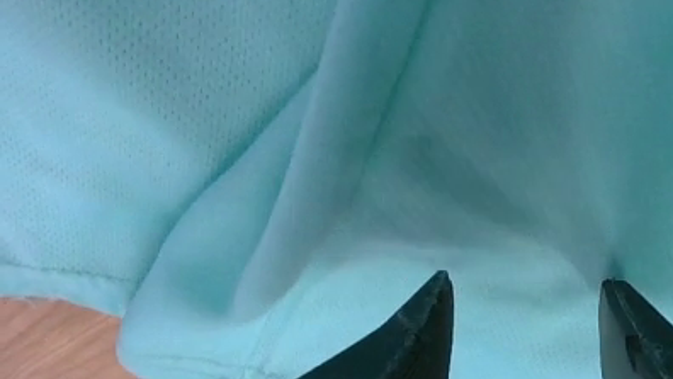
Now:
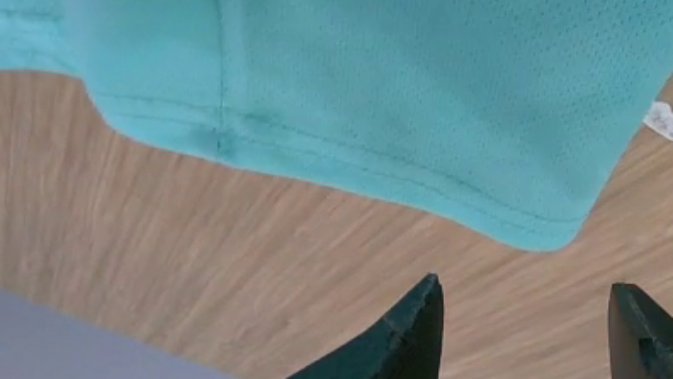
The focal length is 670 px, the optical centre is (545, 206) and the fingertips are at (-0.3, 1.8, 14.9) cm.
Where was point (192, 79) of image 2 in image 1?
[226, 346]
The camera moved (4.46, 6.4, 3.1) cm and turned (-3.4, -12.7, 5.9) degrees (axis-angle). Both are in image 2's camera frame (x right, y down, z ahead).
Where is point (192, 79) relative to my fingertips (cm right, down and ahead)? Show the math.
Same point in image 1: (226, 346)
Lens distortion: small
Corrected for the turn = (226, 346) rotated by (3.4, 12.7, -5.9) degrees = (408, 318)
Parallax in y = 318 − 79 = 239 px
Pixels from centre = 318 − 206 = 112 px
Depth = (focal length × move down − pixels from centre × move ahead) ÷ parallax = (670 × 6.4 − 112 × 3.1) ÷ 239 = (4288 − 347.2) ÷ 239 = 3940.8 ÷ 239 = 16.5 cm
Right of the camera = (x − centre x) × depth ÷ focal length = (192 − 545) × 16.5 ÷ 670 = -8.7 cm
Down from the camera = (y − centre y) × depth ÷ focal length = (79 − 206) × 16.5 ÷ 670 = -3.1 cm
From the fingertips = (right, down, depth) − fingertips = (-8.7, -3.1, 16.5) − (-0.3, 1.8, 14.9) = (-8.4, -4.9, 1.6) cm
Would closing now pinch that exact spot? no
